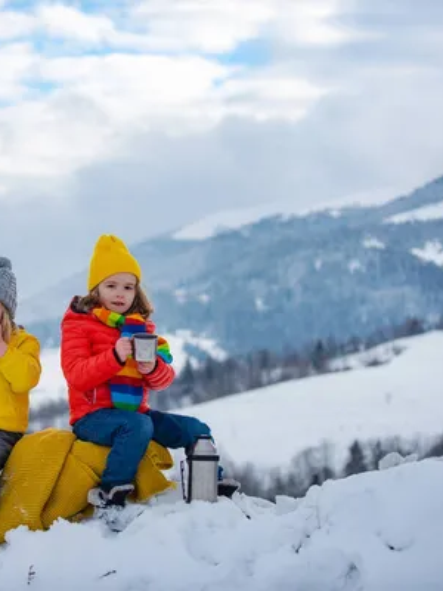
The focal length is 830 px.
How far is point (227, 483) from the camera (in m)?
8.008
